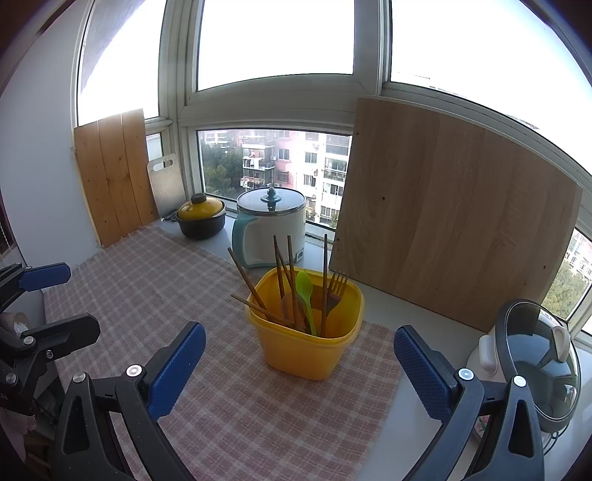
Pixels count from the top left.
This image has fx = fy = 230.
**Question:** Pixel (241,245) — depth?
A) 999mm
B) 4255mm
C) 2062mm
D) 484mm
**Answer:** D)

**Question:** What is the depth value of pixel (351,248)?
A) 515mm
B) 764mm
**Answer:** A)

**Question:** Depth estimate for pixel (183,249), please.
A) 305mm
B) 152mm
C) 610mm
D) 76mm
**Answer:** C)

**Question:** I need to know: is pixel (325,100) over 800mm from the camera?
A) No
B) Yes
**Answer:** A)

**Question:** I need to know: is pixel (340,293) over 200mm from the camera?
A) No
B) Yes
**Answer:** B)

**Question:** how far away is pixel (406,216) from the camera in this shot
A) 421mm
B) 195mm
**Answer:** A)

